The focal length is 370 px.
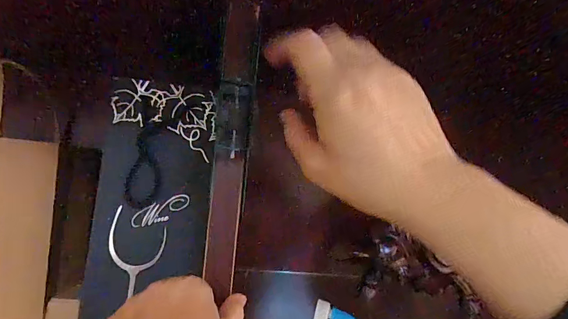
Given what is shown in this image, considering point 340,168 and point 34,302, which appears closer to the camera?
point 340,168

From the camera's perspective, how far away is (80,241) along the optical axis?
472 mm

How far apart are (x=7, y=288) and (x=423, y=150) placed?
0.50 metres

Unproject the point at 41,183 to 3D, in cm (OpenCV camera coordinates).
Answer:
(-29.7, 3.0, 45.3)

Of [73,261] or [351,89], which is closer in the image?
[351,89]

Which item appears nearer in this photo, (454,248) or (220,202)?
(454,248)

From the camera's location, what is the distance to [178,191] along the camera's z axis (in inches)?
15.00

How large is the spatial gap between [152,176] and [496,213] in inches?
12.05

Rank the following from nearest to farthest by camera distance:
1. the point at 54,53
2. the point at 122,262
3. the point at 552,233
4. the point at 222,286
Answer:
the point at 552,233 < the point at 222,286 < the point at 122,262 < the point at 54,53

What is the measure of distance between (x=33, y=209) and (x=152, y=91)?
0.742ft

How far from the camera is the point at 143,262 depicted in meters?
0.37

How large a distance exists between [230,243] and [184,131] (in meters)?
0.14

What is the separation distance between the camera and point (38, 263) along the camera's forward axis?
17.85 inches

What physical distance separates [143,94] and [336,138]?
250 millimetres

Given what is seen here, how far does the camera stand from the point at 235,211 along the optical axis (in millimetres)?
316

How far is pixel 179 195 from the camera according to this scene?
0.38m

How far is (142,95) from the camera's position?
0.38 m

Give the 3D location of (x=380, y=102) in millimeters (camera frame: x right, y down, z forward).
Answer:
(52, -31, 201)

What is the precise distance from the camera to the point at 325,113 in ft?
0.68

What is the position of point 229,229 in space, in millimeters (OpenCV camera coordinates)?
(-46, 59, 314)

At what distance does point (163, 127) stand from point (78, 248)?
21.8 cm

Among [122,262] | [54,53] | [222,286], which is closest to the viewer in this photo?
[222,286]

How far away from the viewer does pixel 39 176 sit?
453 mm
